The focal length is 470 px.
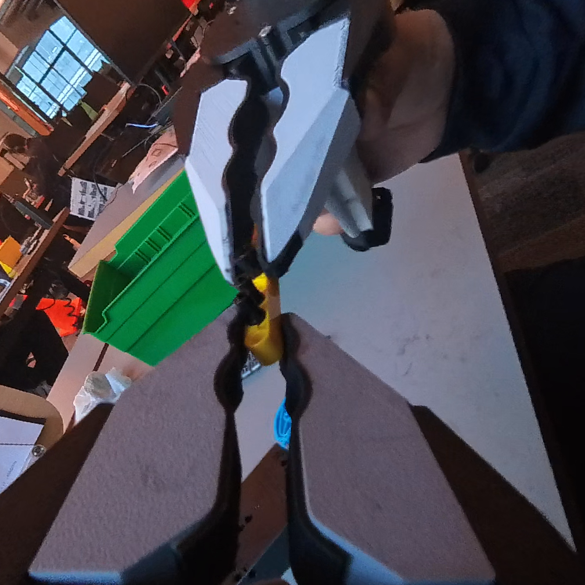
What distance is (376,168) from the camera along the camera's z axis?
0.835 ft

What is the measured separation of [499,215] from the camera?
4.481 feet

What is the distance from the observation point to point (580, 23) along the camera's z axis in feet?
0.895

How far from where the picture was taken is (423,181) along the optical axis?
0.442 m

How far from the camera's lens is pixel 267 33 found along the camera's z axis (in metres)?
0.202

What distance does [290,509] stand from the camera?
7.2 cm

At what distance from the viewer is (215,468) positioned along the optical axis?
0.076 meters

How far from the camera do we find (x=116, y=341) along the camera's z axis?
51.3cm
